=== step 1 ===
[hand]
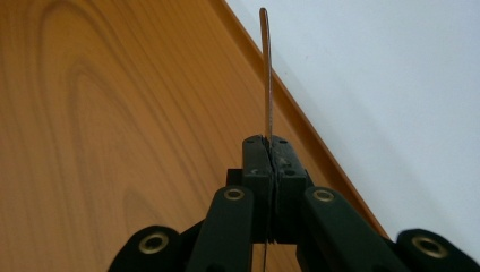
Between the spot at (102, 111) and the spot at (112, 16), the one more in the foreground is the spot at (102, 111).
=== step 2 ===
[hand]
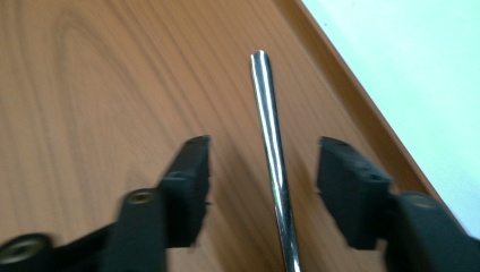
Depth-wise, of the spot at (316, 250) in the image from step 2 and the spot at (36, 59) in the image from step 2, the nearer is the spot at (316, 250) in the image from step 2.
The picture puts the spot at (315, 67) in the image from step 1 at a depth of 19 centimetres.
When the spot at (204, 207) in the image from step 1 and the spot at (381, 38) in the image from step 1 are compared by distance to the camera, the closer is the spot at (204, 207) in the image from step 1.
